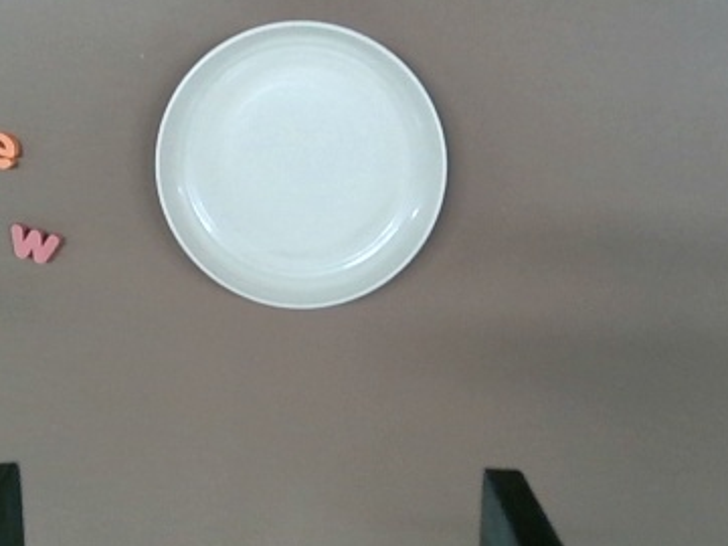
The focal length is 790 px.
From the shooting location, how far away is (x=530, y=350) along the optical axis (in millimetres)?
599

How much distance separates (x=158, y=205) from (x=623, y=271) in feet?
1.122

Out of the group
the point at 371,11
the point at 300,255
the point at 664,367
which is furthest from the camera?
the point at 664,367

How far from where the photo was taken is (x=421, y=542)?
0.643m

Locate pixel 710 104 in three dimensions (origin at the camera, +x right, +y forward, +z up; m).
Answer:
(0.241, 0.552, 0.119)

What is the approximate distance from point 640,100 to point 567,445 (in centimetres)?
26.5

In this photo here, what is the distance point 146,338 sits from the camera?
0.588 meters

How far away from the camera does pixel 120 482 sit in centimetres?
62.1

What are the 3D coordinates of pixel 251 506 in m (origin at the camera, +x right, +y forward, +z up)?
(-0.090, 0.630, -0.183)

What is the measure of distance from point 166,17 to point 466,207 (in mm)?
250

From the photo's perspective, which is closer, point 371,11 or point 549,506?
point 371,11

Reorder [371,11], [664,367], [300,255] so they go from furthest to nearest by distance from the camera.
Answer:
1. [664,367]
2. [300,255]
3. [371,11]

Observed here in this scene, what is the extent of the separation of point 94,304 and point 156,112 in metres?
0.153

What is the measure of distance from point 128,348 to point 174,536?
162 millimetres

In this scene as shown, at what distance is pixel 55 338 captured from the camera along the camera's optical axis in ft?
1.922

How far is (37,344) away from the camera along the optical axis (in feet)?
1.925

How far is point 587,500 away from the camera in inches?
25.04

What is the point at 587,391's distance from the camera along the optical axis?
0.610m

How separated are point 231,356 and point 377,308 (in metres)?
0.116

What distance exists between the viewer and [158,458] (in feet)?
2.022

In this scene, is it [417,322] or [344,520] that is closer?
[417,322]

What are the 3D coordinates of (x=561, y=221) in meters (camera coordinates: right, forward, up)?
(0.141, 0.573, 0.038)

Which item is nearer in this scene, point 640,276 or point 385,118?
point 385,118
